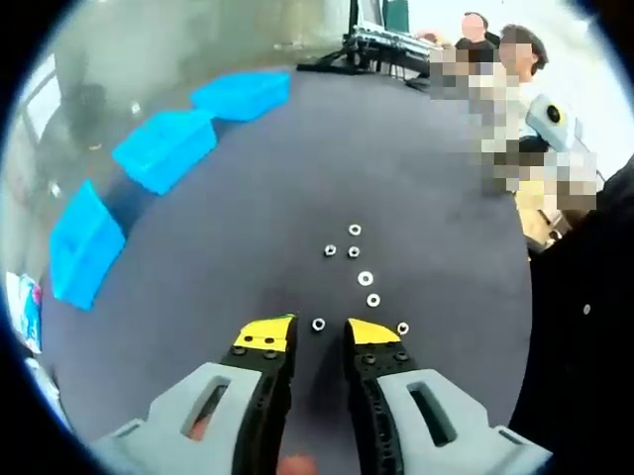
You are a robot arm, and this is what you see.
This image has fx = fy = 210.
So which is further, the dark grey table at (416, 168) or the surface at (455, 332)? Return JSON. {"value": "dark grey table at (416, 168)"}
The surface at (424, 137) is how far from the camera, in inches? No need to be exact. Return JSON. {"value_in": 11}
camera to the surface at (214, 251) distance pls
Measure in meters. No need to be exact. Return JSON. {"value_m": 0.16}
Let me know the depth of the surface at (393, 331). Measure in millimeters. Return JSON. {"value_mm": 126}
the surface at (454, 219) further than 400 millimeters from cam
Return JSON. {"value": false}
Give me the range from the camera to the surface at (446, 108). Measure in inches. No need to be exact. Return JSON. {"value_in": 15}
